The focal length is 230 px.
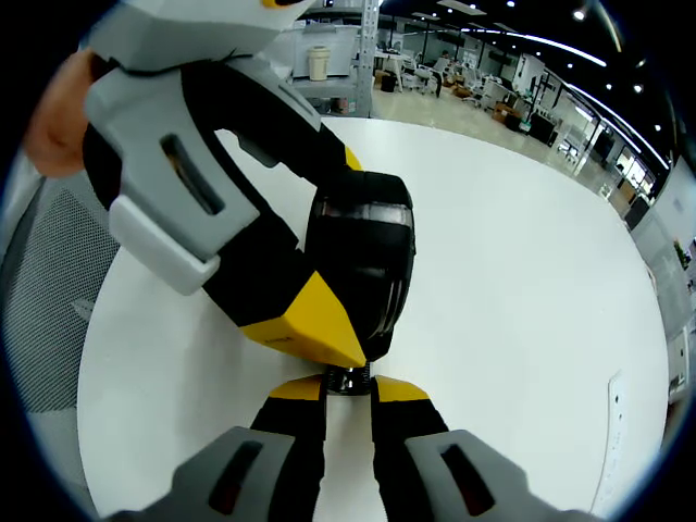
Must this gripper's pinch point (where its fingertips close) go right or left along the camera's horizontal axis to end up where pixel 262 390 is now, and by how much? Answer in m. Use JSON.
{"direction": "left", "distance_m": 0.057}

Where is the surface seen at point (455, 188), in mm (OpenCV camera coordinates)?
(117, -92, 233)

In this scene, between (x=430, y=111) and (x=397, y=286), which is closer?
(x=397, y=286)

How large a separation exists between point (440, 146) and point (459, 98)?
196.08 inches

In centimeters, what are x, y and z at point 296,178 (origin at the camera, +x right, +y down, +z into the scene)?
(-5.9, -9.5, 22.5)

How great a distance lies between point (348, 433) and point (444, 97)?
4.884 m

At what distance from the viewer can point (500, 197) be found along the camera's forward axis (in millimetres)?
235

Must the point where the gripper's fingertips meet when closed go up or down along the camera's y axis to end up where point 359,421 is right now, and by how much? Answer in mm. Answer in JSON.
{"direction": "down", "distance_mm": 25}

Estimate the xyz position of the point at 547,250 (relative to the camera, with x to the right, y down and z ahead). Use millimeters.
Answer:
(224, -21, 193)

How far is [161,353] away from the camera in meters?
0.117

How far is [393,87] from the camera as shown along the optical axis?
2962 mm

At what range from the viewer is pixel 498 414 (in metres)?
0.108

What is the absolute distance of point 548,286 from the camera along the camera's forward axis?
0.167 m

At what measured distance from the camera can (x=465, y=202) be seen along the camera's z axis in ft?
0.722

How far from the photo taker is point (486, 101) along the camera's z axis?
305.0cm

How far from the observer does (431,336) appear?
14.1 cm

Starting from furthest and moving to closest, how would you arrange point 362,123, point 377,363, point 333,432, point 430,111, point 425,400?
point 430,111
point 362,123
point 377,363
point 333,432
point 425,400

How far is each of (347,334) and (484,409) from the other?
11.8 cm

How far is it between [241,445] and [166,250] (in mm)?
57

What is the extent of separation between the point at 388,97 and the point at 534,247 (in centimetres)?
372.3

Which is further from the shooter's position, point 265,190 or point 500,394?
point 265,190

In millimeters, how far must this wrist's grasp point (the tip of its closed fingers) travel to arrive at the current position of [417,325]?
50

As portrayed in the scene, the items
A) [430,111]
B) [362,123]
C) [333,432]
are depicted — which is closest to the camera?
[333,432]

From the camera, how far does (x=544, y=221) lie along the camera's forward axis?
0.223 meters

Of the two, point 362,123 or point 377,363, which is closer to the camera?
point 377,363

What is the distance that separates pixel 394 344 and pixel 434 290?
0.166 feet

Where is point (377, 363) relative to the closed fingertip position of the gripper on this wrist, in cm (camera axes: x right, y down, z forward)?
(1.2, -0.5, 0.4)
